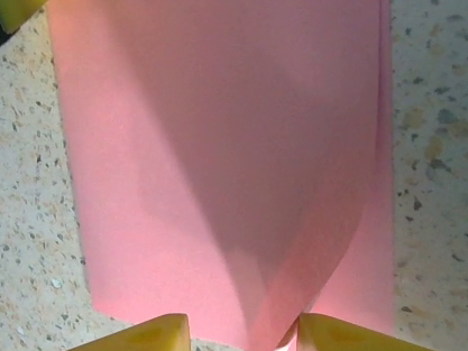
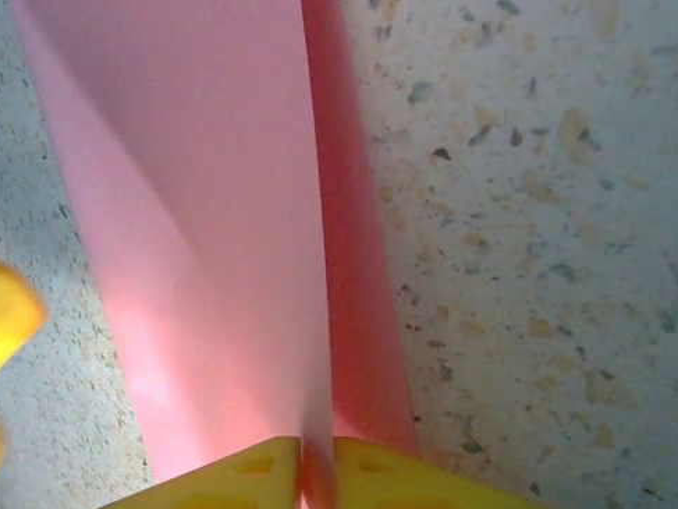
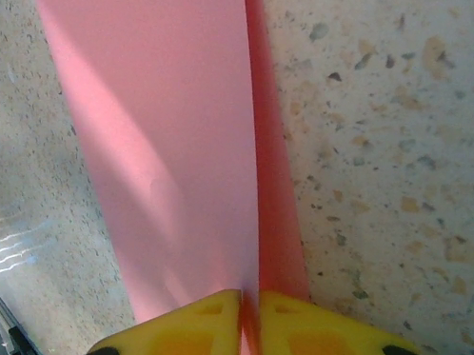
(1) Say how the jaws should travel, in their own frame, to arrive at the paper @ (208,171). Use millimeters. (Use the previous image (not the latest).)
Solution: left by 20 mm; up by 42 mm; forward by 30 mm
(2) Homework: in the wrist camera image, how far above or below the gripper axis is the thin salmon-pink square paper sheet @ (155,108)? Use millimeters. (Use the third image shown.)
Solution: up by 42 mm
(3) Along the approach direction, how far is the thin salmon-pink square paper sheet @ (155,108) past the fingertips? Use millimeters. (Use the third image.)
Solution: 32 mm
